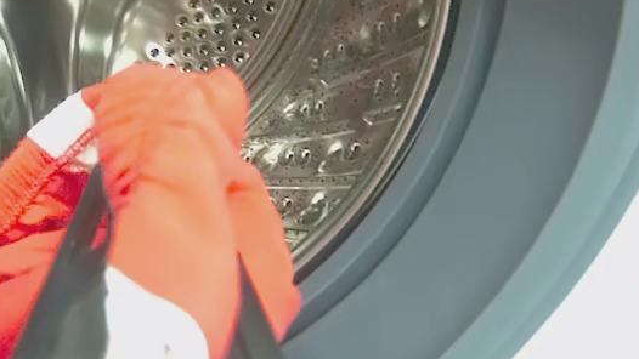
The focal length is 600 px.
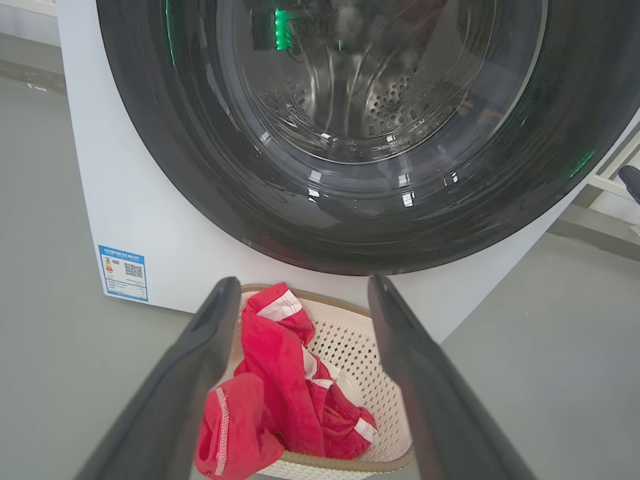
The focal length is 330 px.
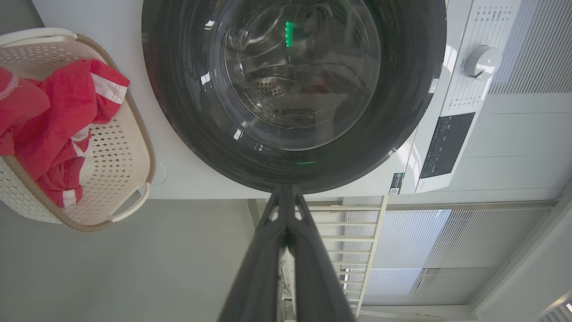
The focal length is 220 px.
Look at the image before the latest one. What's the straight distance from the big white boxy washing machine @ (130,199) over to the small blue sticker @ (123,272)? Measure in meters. 0.15
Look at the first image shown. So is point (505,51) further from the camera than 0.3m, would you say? Nope
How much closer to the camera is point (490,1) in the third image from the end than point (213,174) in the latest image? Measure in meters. 0.35
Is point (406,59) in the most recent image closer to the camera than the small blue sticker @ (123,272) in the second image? Yep
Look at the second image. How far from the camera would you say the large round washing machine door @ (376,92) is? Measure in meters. 0.36
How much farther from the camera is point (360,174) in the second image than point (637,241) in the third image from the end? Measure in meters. 0.20
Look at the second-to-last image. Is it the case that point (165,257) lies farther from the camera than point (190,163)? Yep
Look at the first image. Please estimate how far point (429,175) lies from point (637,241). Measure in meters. 0.06
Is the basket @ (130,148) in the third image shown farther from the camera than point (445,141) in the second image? Yep
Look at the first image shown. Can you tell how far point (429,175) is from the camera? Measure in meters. 0.22
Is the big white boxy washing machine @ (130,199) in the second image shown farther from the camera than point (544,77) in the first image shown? Yep
